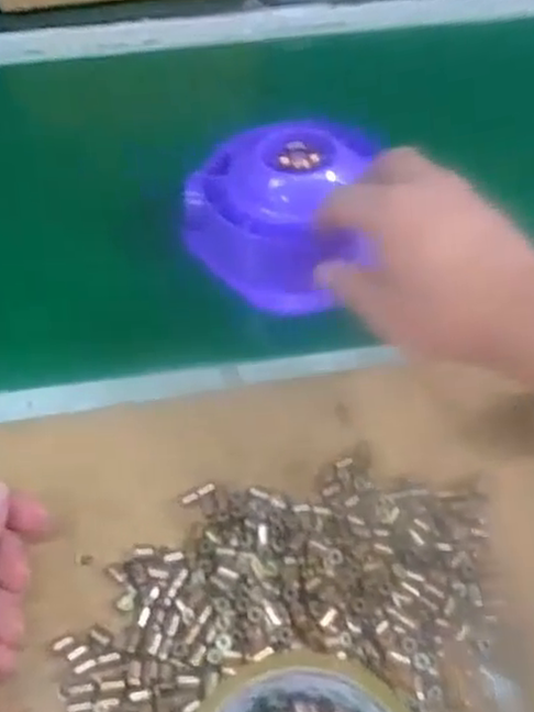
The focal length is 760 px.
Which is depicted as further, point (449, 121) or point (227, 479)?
point (449, 121)

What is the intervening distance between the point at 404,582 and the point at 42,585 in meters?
0.16

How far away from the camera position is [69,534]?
0.37m

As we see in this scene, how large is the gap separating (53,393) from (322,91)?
1.921 feet

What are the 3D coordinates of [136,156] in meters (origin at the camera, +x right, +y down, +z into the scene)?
(-0.159, -0.245, 0.919)

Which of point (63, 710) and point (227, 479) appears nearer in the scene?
point (63, 710)

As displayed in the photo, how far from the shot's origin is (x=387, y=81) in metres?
0.87

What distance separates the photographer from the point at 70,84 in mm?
858

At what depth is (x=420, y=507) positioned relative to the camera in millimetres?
369

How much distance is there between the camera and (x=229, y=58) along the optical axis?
0.88 meters

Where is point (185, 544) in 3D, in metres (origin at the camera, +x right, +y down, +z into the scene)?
(-0.039, 0.088, 0.363)

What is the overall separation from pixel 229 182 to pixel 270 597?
0.880ft

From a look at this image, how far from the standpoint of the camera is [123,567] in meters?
0.36

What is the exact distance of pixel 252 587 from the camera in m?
0.35

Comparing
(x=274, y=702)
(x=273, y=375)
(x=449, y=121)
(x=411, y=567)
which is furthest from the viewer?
(x=449, y=121)

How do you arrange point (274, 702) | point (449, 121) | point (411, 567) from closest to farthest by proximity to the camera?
point (274, 702) < point (411, 567) < point (449, 121)

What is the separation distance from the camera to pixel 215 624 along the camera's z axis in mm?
338

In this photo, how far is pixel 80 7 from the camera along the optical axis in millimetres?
766

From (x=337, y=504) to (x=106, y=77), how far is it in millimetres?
673

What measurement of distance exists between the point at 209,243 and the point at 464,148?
54.2cm

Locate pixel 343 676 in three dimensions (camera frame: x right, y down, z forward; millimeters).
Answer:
(29, 121, 297)

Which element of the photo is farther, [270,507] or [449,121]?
[449,121]

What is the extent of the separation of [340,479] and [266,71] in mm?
631
